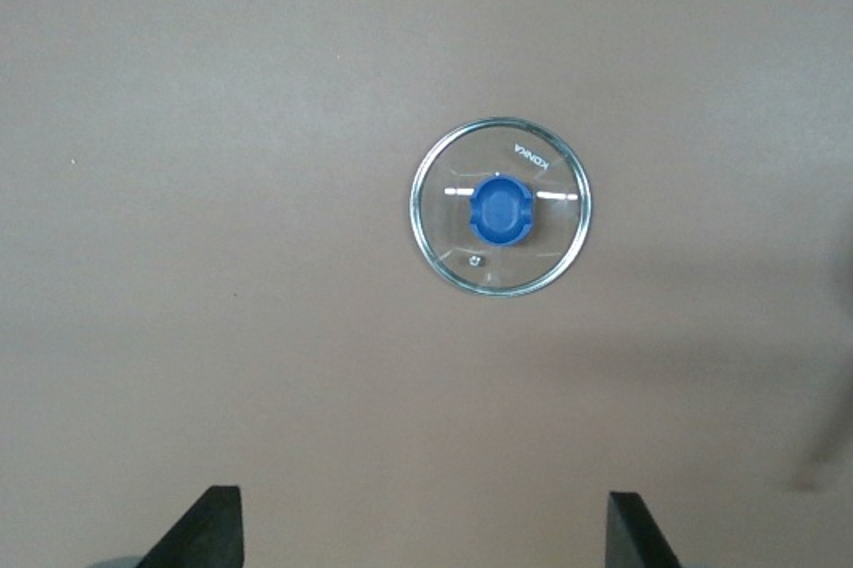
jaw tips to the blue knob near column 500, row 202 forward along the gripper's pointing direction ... 39 centimetres
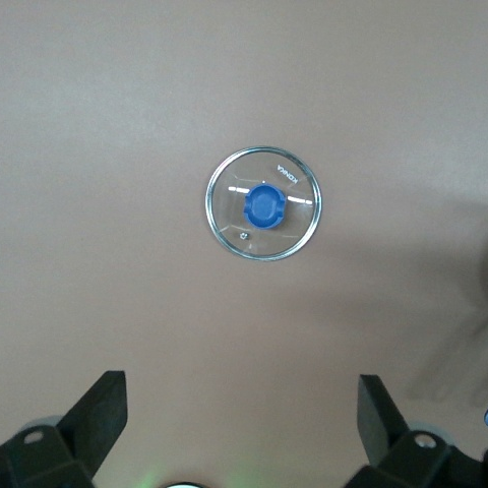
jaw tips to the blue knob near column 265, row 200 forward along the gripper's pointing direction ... 38 centimetres
